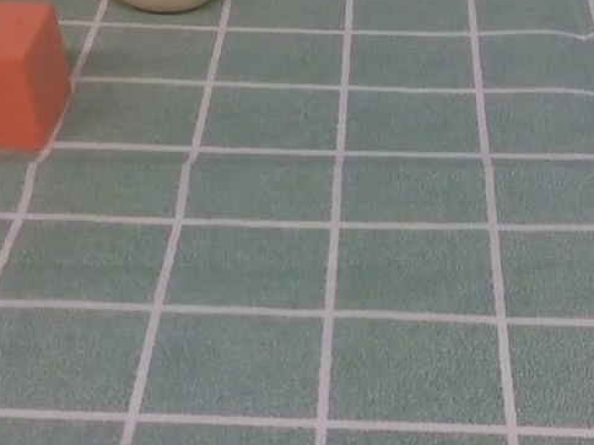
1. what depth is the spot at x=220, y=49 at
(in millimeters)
439 mm.
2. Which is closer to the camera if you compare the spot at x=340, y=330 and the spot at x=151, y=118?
The spot at x=340, y=330.
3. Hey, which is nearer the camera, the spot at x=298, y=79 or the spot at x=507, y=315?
The spot at x=507, y=315.
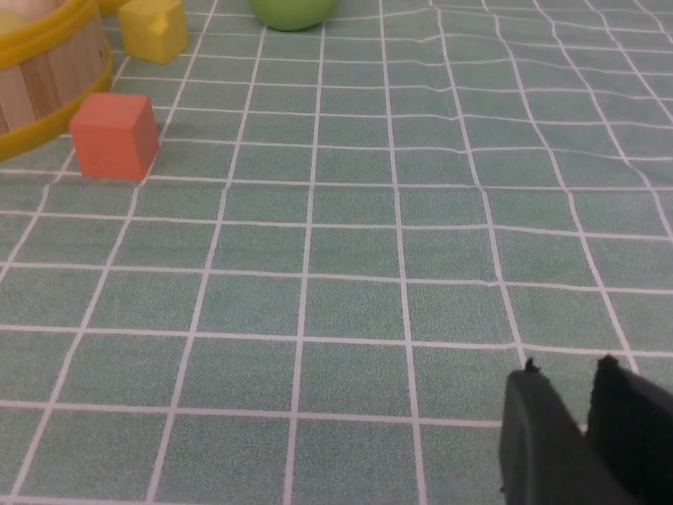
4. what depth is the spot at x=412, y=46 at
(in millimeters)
535 mm.
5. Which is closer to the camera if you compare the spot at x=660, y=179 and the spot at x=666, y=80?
The spot at x=660, y=179.
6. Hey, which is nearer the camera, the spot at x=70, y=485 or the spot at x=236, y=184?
The spot at x=70, y=485.
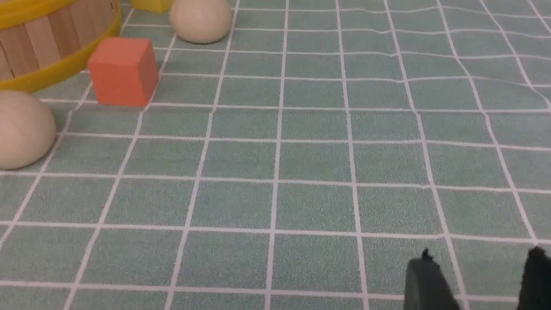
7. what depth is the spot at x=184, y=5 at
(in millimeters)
443 mm.
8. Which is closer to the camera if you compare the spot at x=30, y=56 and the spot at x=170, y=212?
The spot at x=170, y=212.
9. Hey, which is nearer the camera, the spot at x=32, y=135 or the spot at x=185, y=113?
The spot at x=32, y=135.
